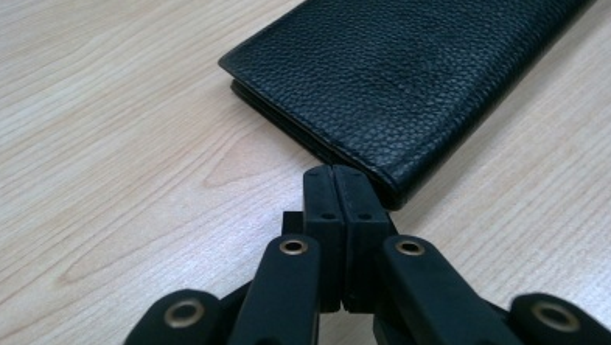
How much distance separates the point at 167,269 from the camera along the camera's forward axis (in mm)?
114

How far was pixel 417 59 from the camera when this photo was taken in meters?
0.117

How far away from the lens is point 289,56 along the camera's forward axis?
0.434 ft

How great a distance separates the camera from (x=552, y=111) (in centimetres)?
13.2

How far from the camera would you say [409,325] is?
5.7 cm

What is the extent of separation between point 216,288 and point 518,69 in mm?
121

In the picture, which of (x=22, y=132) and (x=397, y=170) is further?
(x=22, y=132)

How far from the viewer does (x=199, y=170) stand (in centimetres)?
13.4

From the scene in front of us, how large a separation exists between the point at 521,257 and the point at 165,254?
117mm

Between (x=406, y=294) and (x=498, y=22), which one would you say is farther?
(x=498, y=22)

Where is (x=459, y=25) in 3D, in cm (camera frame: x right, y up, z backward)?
(5.7, 5.4, -12.5)

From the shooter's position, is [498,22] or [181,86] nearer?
[498,22]

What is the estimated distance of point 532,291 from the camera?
0.328 feet

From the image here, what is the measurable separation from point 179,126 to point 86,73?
2.80 inches

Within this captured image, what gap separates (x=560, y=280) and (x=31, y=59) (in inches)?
10.25

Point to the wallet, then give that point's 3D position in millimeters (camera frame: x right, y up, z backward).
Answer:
(420, 73), at (38, 33, -112)

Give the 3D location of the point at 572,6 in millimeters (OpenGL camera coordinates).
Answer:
(108, 67, -138)

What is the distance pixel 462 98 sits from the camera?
0.102 metres
